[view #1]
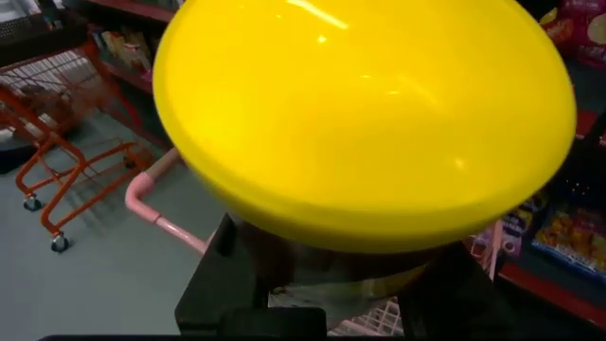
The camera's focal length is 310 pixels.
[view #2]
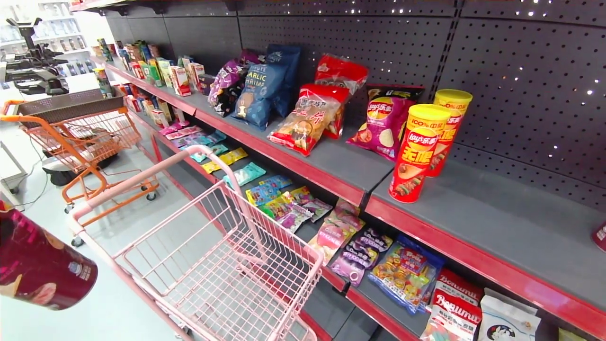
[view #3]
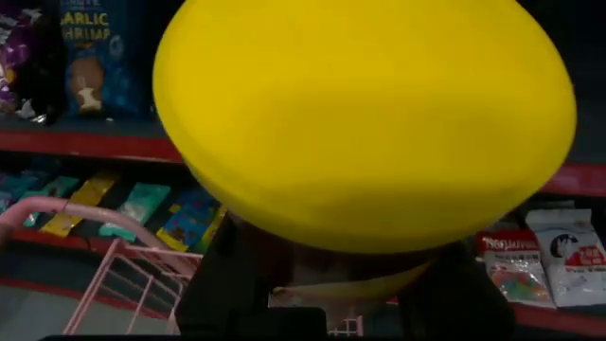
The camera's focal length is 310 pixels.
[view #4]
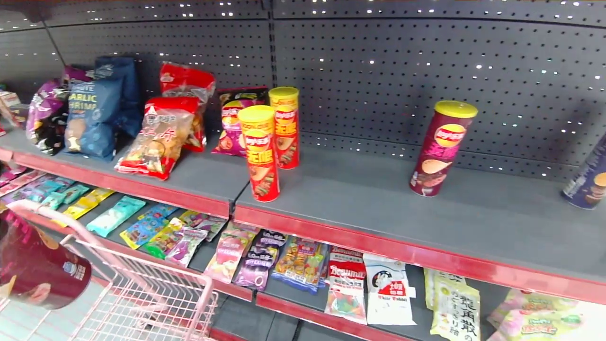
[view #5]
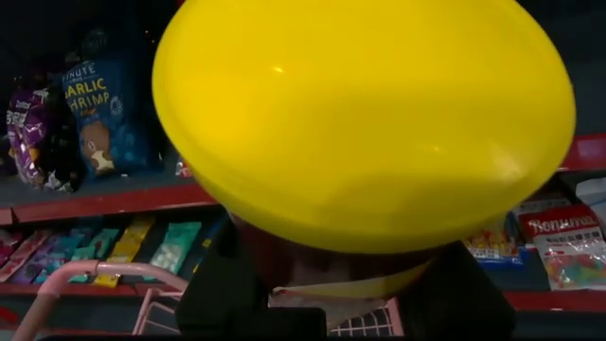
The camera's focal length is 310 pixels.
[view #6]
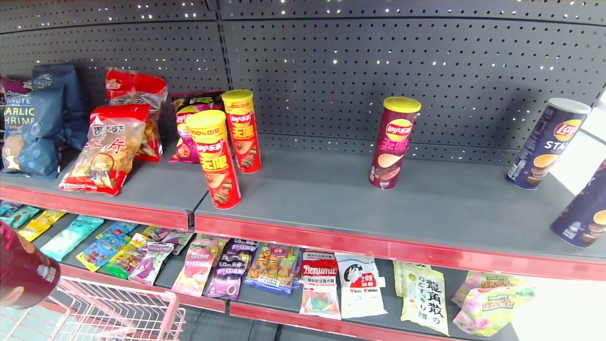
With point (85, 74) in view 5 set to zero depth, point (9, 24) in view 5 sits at 0.11 m.
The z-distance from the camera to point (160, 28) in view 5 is 0.62 m.
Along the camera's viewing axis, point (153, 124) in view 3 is 0.54 m out.
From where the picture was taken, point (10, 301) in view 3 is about 1.27 m away.
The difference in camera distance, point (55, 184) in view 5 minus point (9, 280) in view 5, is -0.46 m.
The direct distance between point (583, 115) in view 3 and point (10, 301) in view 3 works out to 1.93 m.
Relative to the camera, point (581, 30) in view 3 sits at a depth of 0.53 m.
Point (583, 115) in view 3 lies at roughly 0.42 m from the camera.
